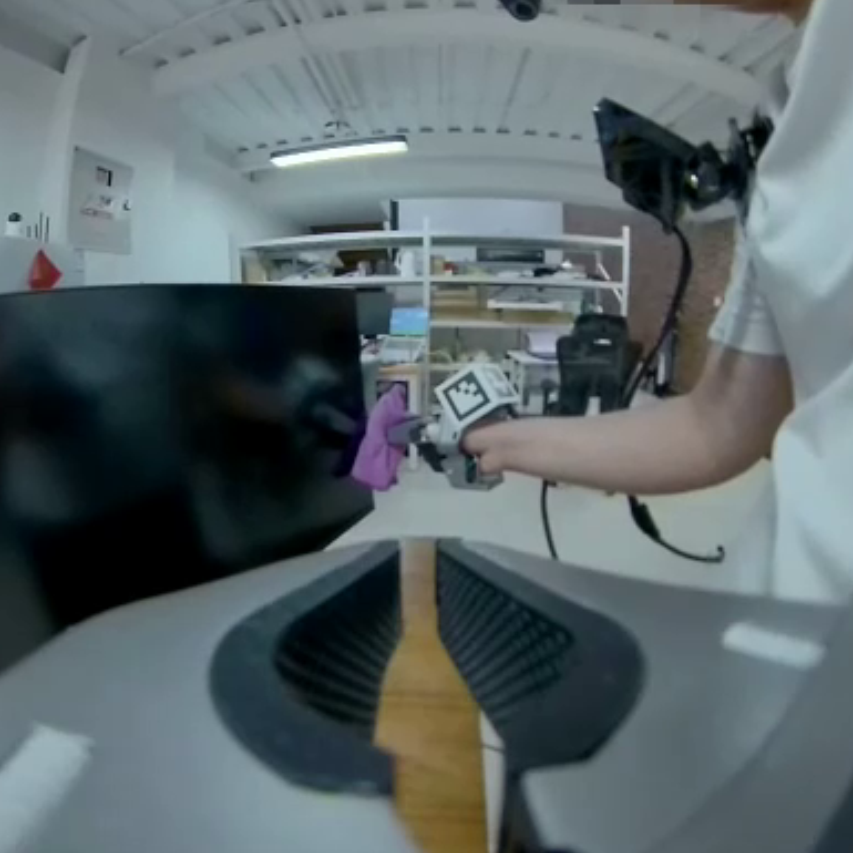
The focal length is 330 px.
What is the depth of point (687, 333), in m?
3.25
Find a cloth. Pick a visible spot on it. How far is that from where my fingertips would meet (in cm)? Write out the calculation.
Where the fingertips would meet: at (422, 533), depth ≈ 11.0 cm
Cloth: at (379, 459), depth ≈ 50.2 cm
Forward = object depth - fingertip depth = 50.2 - 11.0 = 39.2 cm
Right of the fingertips ≈ -3.7 cm
Down from the fingertips ≈ 6.9 cm
Total distance = √(forward² + right² + down²) = √(39.2² + (-3.7)² + 6.9²) = 40.0 cm
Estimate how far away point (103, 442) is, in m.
0.21
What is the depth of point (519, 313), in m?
2.72
